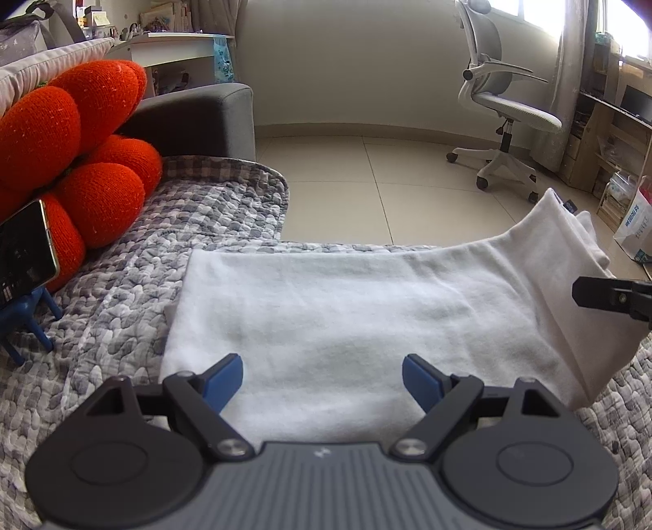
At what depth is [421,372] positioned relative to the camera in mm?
123

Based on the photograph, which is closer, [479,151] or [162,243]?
[162,243]

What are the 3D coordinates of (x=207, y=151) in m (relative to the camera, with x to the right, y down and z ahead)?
(-0.193, -0.230, 0.456)

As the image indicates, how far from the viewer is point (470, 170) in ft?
4.857

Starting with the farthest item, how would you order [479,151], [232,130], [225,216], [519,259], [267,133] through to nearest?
[267,133], [479,151], [232,130], [225,216], [519,259]

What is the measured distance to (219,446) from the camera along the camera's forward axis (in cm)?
6.0

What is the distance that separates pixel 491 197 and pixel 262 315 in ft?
4.708

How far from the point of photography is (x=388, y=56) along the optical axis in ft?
4.732

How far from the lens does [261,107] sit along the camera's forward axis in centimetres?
169.5

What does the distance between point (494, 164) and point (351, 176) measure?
787 millimetres

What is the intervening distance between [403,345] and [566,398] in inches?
4.86

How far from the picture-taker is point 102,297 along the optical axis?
25.6cm

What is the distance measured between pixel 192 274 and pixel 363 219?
3.143 feet

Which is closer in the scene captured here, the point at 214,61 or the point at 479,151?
the point at 214,61

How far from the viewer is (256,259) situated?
23.2 cm

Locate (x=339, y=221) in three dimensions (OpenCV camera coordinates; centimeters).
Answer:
(6.6, -23.9, 108.6)

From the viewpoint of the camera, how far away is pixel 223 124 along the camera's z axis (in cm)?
42.7
